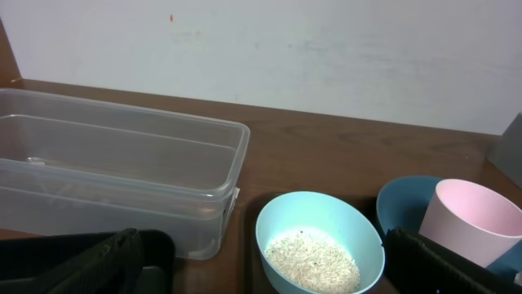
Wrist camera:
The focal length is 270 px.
[request] left or right of the gripper, the blue plate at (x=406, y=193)?
A: right
B: left
[reply] A: right
[request] Please estimate how far the blue plate lies ahead of the gripper tips along its pointing axis.
A: 13.5 cm
B: 21.6 cm
[reply] B: 21.6 cm
